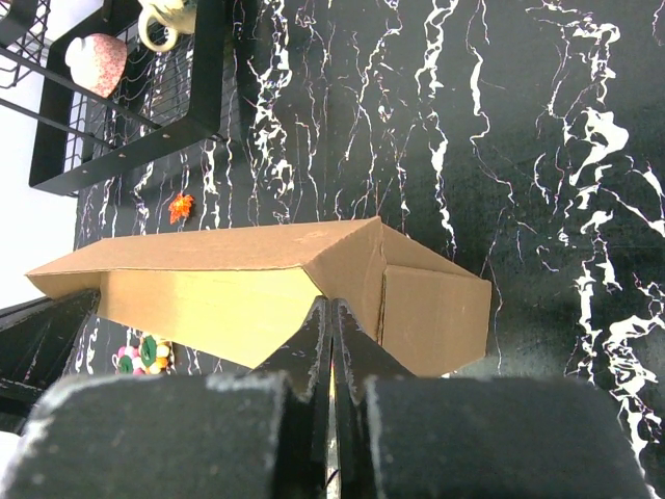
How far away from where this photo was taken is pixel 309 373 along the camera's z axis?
0.263 feet

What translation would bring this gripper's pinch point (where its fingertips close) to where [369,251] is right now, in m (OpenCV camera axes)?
(0.015, -0.021, 0.019)

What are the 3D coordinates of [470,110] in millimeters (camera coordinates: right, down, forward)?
(116, -125, 352)

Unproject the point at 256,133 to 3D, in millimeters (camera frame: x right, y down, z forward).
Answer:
(-100, -150, 506)

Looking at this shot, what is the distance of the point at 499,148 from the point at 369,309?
0.233 metres

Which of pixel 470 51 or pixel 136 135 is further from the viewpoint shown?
pixel 136 135

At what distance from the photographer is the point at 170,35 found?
57.8 cm

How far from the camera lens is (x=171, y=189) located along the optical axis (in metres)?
0.598

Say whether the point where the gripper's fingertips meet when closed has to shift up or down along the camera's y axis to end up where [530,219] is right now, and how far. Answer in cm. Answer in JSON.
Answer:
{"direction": "up", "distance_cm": 4.6}

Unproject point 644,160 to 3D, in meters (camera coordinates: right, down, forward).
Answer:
(0.212, -0.064, 0.277)

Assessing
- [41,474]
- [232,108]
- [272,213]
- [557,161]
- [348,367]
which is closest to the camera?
[41,474]

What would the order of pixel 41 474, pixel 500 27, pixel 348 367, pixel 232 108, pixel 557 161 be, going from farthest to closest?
pixel 232 108 → pixel 500 27 → pixel 557 161 → pixel 348 367 → pixel 41 474

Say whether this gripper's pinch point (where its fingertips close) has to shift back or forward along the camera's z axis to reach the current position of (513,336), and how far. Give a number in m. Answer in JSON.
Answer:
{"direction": "forward", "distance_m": 0.163}

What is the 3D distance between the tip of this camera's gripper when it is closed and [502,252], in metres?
0.222

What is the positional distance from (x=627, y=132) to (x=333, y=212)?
0.256 m

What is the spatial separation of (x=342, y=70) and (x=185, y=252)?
0.312 metres

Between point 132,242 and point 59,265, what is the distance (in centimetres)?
5.5

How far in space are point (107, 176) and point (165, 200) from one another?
118 millimetres

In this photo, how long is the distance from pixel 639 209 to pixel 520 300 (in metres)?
0.101

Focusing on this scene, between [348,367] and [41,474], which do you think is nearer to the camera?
[41,474]

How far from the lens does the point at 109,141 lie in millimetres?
723

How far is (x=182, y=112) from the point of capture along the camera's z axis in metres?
0.603

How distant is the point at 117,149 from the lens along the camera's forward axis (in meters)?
0.547

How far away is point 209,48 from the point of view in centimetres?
52.3

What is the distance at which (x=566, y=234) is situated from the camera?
300 mm

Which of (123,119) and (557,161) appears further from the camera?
(123,119)

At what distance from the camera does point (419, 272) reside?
0.675ft
